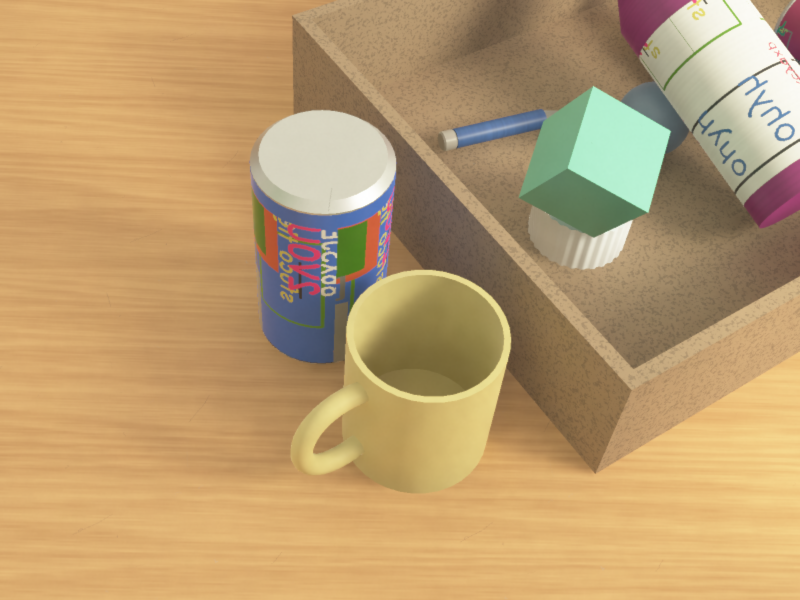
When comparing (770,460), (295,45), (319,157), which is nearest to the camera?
(319,157)

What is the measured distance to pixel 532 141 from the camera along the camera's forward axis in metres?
0.662

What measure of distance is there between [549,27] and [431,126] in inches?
5.39

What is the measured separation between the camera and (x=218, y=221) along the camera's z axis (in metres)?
0.606

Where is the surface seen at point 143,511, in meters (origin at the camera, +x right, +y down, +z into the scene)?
(-0.120, 0.099, 0.491)

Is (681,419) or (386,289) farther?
(681,419)

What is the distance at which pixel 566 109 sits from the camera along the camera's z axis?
1.814ft

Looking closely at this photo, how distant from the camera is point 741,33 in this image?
0.573m

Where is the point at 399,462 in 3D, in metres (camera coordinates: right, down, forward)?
(0.000, 0.075, 0.486)

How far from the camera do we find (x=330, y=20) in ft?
2.025

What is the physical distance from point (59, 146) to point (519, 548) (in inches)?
14.30

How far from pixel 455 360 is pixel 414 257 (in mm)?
90

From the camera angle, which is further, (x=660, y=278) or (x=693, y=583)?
(x=660, y=278)

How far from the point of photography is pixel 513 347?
1.773 feet

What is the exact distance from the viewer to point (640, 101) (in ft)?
2.069

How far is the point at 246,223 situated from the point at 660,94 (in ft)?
0.844

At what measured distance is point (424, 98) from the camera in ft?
2.232
